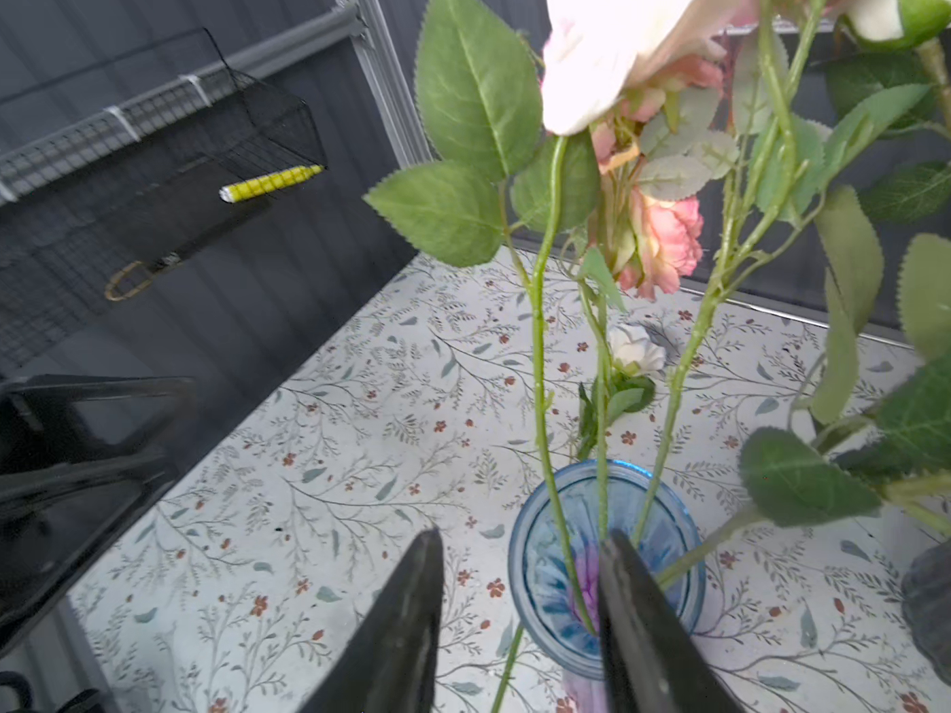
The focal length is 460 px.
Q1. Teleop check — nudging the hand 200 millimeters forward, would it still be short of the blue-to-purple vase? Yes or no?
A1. No

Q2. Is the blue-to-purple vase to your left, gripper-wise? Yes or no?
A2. No

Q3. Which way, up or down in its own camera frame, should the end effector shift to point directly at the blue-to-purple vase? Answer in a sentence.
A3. Head down to aim at the blue-to-purple vase.

